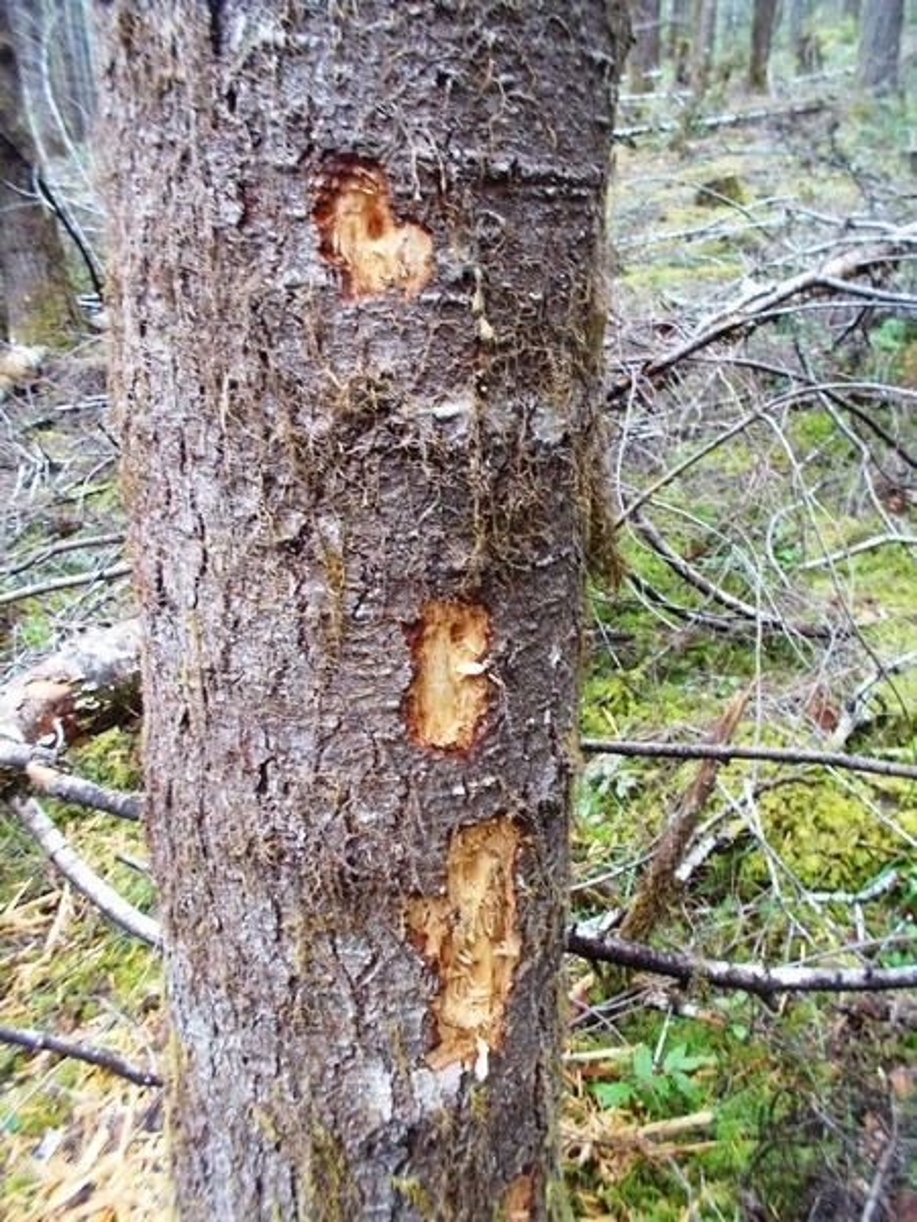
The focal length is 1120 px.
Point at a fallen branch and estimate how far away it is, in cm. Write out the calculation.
Position in the image: (679, 834)
Opposite edges: (632, 939), (746, 687)
Size in the image = sqrt((746 - 632)^2 + (939 - 687)^2) = 277 px
Real size: about 30.3 cm
Distance from the camera = focal length * real size / size in the image = 1120 * 30.3 / 277 = 122.5 cm
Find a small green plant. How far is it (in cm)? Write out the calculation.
Position in the image: (655, 1080)
Opposite edges: (598, 1098), (714, 1064)
Size in the image = sqrt((714 - 598)^2 + (1098 - 1064)^2) = 121 px
Real size: about 13.5 cm
Distance from the camera = focal length * real size / size in the image = 1120 * 13.5 / 121 = 125.0 cm
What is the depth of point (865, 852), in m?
1.534
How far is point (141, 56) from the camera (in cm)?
73.2
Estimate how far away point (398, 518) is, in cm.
76.1
